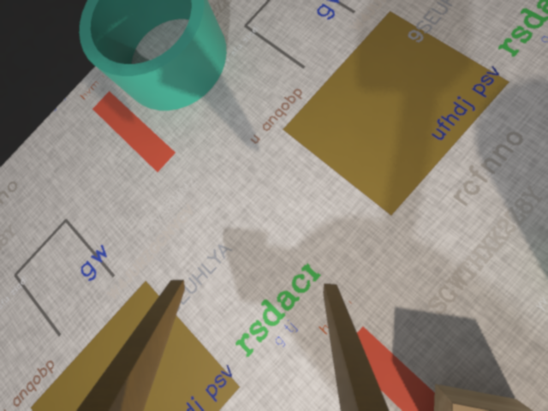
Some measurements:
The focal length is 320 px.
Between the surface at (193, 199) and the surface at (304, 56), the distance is 13.9 centimetres.
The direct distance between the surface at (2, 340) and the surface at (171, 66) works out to 24.2 centimetres.
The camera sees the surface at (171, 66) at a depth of 21.2 centimetres.
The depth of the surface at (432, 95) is 22.3 centimetres.
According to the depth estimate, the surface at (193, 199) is 23.9 centimetres from the camera.
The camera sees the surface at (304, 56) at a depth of 24.6 centimetres.
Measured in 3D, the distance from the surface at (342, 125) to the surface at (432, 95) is 6.5 centimetres.
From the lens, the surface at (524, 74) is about 21.5 centimetres away.
